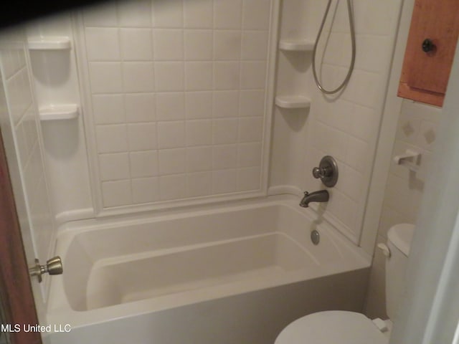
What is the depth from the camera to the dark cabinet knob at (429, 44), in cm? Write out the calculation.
Edge pixels: (421, 46), (436, 46)
True size across the view ≈ 4.1 cm
Apparent size = 436 - 421 = 15 px
Focal length ≈ 370 px
Distance = focal length * true size / apparent size = 370 * 4.1 / 15 = 101.1 cm
